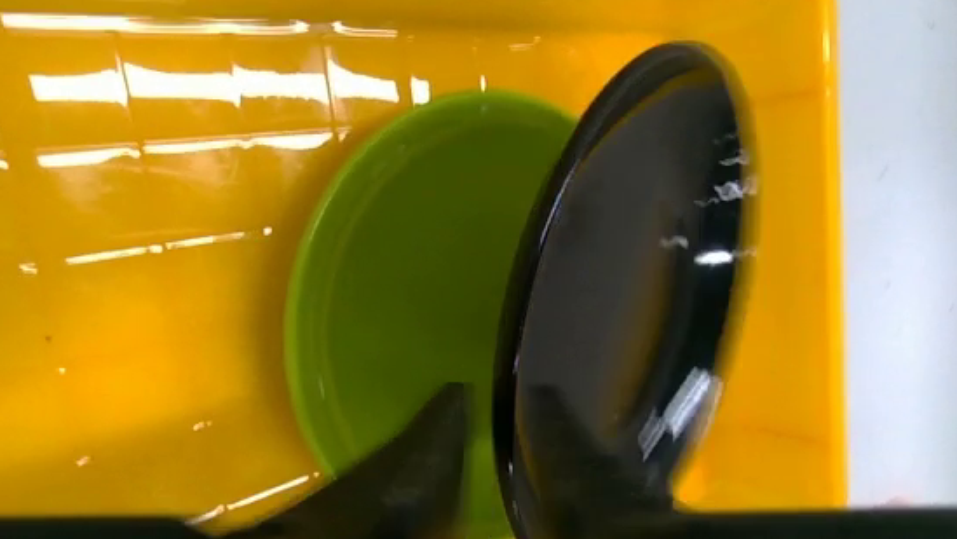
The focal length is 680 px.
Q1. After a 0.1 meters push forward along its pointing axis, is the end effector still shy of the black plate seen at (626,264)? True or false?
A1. false

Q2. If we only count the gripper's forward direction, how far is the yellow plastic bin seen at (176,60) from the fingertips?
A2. For the fingertips to be even with the yellow plastic bin seen at (176,60), the arm must advance 0.076 meters.

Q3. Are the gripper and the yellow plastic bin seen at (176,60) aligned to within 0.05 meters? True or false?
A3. false

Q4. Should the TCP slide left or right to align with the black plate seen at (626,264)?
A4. To center on the black plate seen at (626,264), the arm must translate right.

